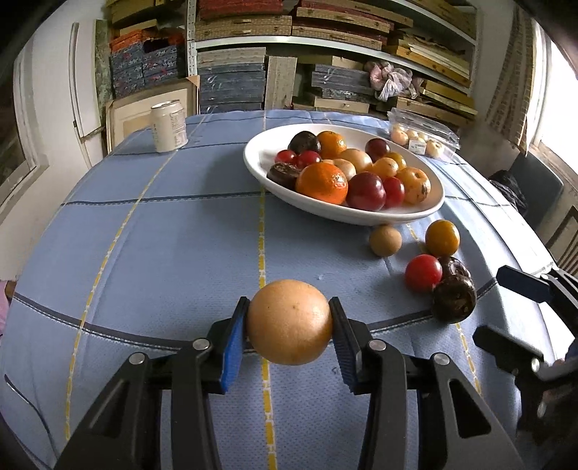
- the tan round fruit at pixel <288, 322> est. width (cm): 4
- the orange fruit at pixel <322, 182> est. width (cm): 4
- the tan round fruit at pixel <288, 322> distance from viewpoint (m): 0.09
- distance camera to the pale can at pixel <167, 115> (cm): 27
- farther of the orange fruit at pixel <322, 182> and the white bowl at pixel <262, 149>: white bowl
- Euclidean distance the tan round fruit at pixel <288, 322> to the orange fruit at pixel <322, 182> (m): 0.12
